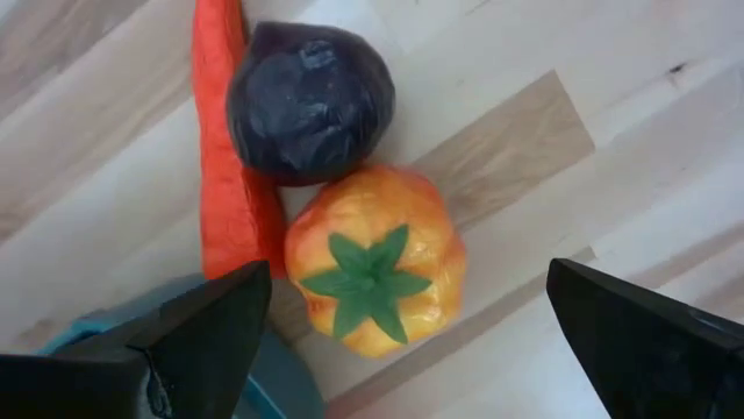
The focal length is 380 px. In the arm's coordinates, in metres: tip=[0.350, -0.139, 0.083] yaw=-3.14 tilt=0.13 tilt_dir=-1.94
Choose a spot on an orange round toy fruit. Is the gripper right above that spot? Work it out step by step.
Orange round toy fruit: pixel (376, 256)
Going straight down, the gripper lands at: (400, 249)
Offset right in the image ≈ -0.009 m
Offset up in the image ≈ -0.002 m
Image right, in the arm's axes = (cos(yaw), sin(yaw)) = (cos(-3.14), sin(-3.14)) = (-1.000, -0.002)
Image up, in the arm's axes = (-sin(yaw), cos(yaw)) = (0.002, -1.000)
Move = offset right · image right + offset up · image up = -0.009 · (-1.000, -0.002) + (-0.002) · (0.002, -1.000) = (0.009, 0.002) m
New position = tip + move = (0.350, -0.139) + (0.009, 0.002) = (0.359, -0.137) m
Distance to move = √(0.009² + 0.002²) = 0.009 m
Lined up (within 0.02 m)? 0.009 < 0.02, so yes
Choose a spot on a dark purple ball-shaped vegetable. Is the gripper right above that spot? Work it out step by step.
Dark purple ball-shaped vegetable: pixel (310, 94)
Going straight down, the gripper lands at: (400, 249)
Offset right in the image ≈ -0.030 m
Offset up in the image ≈ 0.054 m
Image right, in the arm's axes = (cos(yaw), sin(yaw)) = (cos(-3.14), sin(-3.14)) = (-1.000, -0.002)
Image up, in the arm's axes = (-sin(yaw), cos(yaw)) = (0.002, -1.000)
Move = offset right · image right + offset up · image up = -0.030 · (-1.000, -0.002) + 0.054 · (0.002, -1.000) = (0.030, -0.054) m
New position = tip + move = (0.350, -0.139) + (0.030, -0.054) = (0.380, -0.193) m
Distance to move = √(0.030² + (-0.054)²) = 0.062 m
Lined up (within 0.02 m)? 0.062 ≥ 0.02, so no
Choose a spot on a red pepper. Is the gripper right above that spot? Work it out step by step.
Red pepper: pixel (244, 226)
Going straight down, the gripper lands at: (400, 249)
Offset right in the image ≈ -0.066 m
Offset up in the image ≈ 0.001 m
Image right, in the arm's axes = (cos(yaw), sin(yaw)) = (cos(-3.14), sin(-3.14)) = (-1.000, -0.002)
Image up, in the arm's axes = (-sin(yaw), cos(yaw)) = (0.002, -1.000)
Move = offset right · image right + offset up · image up = -0.066 · (-1.000, -0.002) + 0.001 · (0.002, -1.000) = (0.066, -0.001) m
New position = tip + move = (0.350, -0.139) + (0.066, -0.001) = (0.416, -0.140) m
Distance to move = √(0.066² + (-0.001)²) = 0.066 m
Lined up (within 0.02 m)? 0.066 ≥ 0.02, so no
